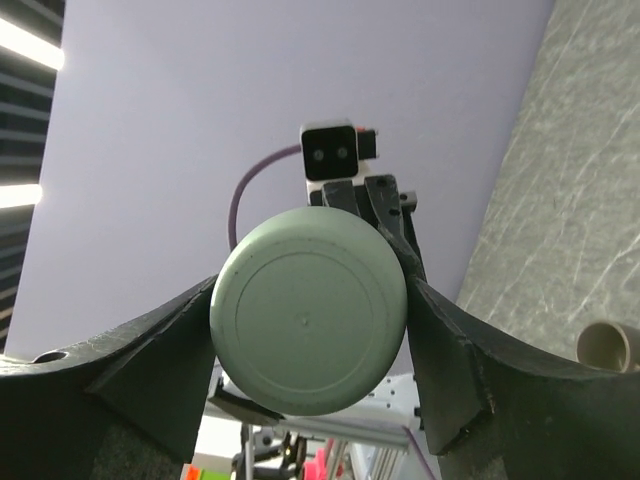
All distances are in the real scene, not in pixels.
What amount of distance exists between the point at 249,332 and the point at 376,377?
0.128 ft

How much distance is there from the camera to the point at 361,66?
0.748 metres

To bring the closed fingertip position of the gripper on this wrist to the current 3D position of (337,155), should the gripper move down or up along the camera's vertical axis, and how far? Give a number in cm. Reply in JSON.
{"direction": "up", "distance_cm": 8.1}

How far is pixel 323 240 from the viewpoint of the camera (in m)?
0.108

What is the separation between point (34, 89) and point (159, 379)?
118.47 inches

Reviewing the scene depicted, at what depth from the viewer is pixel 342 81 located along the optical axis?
0.749m

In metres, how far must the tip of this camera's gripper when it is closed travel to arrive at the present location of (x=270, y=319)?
0.039

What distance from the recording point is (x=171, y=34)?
2.334 ft

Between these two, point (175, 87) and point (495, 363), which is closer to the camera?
point (495, 363)

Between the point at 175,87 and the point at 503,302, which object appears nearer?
the point at 503,302

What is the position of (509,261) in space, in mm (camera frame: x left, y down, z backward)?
(-315, 41, -677)

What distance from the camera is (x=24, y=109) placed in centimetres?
233.5

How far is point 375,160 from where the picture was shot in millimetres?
779

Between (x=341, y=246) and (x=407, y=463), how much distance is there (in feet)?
2.968

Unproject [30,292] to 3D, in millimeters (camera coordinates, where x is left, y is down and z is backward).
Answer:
(589, 108, -769)

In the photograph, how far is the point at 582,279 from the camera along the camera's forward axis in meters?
0.508

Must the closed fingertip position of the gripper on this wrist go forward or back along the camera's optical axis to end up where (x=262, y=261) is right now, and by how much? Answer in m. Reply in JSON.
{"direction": "back", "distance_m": 0.039}

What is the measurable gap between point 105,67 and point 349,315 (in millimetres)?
803

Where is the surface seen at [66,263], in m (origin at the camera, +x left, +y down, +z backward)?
(0.514, 0.050, -0.765)

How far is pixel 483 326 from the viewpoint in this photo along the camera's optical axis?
9.5 cm

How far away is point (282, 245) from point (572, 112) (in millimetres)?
667

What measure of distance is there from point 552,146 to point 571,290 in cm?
25.3

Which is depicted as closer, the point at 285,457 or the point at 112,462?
the point at 112,462

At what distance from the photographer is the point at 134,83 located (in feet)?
2.362

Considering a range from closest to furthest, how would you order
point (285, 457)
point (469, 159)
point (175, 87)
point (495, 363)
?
point (495, 363)
point (175, 87)
point (469, 159)
point (285, 457)

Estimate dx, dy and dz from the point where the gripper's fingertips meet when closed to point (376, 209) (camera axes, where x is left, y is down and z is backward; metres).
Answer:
(-0.036, -0.037, -0.102)

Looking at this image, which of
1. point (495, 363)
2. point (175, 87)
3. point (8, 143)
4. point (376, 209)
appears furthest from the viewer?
point (8, 143)
